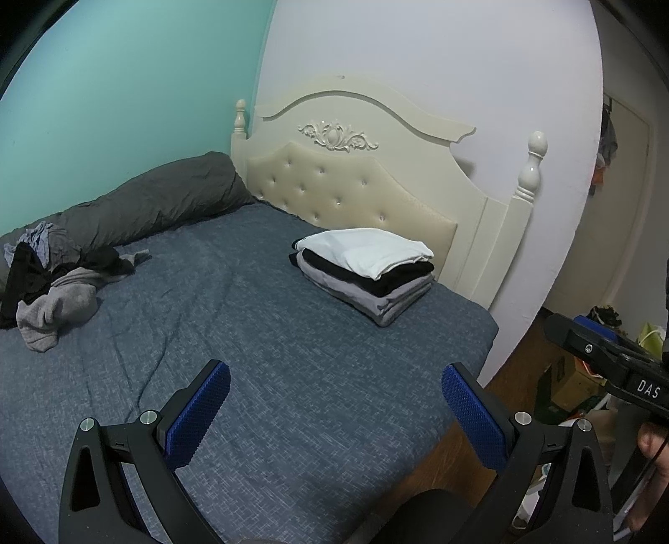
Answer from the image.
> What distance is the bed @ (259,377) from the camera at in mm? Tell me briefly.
527 mm or so.
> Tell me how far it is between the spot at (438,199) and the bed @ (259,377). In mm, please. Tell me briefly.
Looks like 780 mm.
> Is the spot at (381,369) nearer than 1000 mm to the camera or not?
Yep
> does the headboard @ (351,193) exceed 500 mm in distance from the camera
Yep
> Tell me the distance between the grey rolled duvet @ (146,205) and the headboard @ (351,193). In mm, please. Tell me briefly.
956 mm or so.
